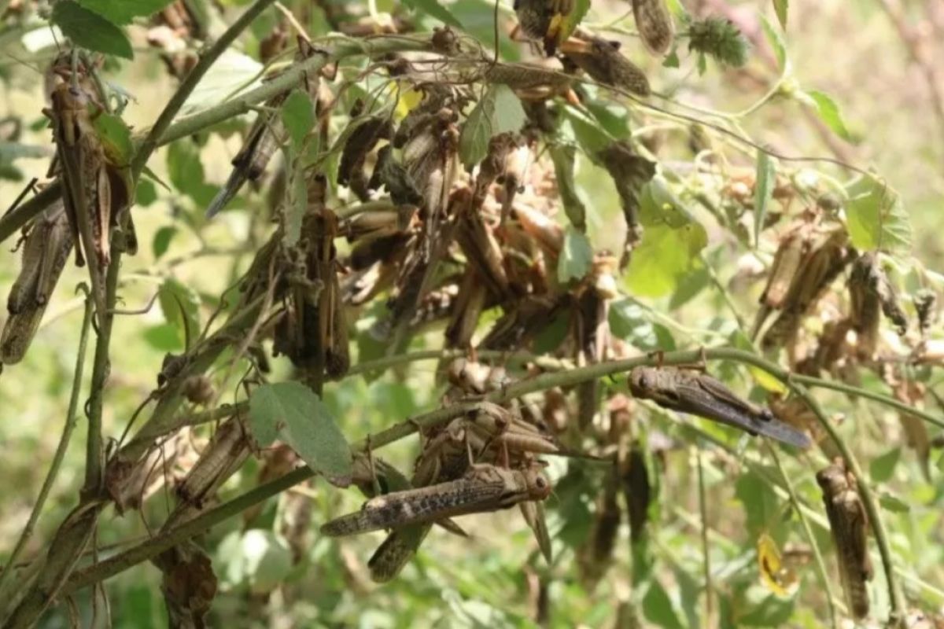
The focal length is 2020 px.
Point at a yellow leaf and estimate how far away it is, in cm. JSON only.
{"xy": [774, 568], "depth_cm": 67.0}
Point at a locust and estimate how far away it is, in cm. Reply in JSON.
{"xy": [86, 173], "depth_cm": 48.4}
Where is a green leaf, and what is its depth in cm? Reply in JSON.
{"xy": [301, 427], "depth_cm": 50.3}
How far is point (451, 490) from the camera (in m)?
0.513
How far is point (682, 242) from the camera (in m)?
0.642
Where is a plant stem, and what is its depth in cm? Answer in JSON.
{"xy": [704, 535], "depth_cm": 69.6}
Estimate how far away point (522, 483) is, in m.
0.522
